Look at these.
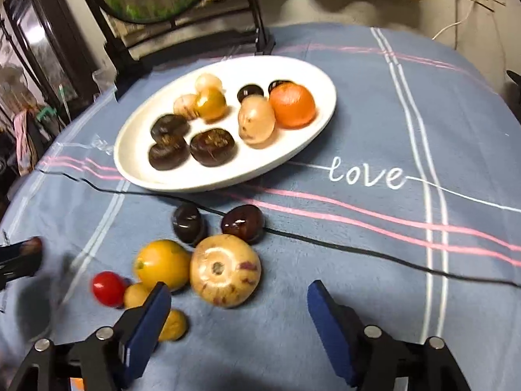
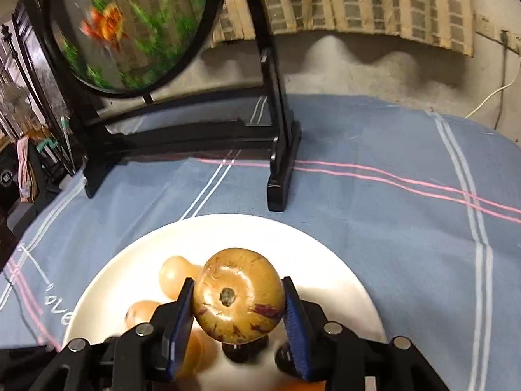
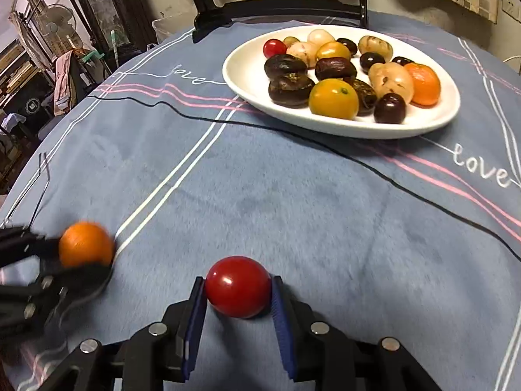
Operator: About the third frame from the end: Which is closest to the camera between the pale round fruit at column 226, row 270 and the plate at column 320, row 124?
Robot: The pale round fruit.
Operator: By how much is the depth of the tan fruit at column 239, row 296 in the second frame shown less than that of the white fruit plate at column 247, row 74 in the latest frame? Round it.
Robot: 5 inches.
